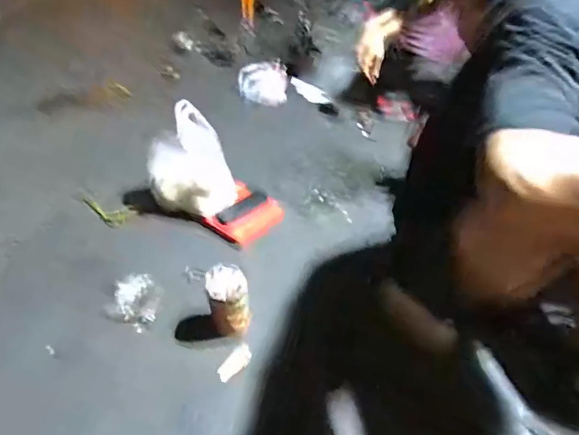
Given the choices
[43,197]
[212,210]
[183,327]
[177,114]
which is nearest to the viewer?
[183,327]

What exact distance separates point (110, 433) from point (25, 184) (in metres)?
1.097

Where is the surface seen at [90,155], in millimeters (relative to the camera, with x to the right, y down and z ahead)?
(-805, -249, 1691)

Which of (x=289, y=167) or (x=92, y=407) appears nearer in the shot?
(x=92, y=407)

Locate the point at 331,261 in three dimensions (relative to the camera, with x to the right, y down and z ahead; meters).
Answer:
(0.101, 0.106, 1.050)

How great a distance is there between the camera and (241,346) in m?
0.888

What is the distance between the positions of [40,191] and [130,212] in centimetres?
60.1

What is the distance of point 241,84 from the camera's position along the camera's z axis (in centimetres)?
167.8

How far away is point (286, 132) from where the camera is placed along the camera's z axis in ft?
5.060

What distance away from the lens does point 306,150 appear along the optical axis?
4.820 feet

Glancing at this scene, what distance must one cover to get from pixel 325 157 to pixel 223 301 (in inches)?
29.70

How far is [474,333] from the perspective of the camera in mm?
892

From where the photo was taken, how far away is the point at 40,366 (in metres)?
0.863

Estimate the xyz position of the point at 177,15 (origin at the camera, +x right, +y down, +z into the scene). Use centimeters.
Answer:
(-58.8, -106.1, 220.3)

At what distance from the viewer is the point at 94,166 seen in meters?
1.701

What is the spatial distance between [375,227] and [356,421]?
1.737ft

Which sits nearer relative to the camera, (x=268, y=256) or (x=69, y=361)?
(x=69, y=361)

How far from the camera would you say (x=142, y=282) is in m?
1.020

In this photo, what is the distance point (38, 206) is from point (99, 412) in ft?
3.335

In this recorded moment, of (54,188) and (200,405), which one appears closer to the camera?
(200,405)

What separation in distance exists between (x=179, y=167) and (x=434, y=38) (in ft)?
4.369

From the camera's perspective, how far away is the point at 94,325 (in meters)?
0.930

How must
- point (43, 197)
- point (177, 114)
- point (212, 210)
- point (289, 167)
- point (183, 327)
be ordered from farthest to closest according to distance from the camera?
point (43, 197)
point (289, 167)
point (212, 210)
point (177, 114)
point (183, 327)
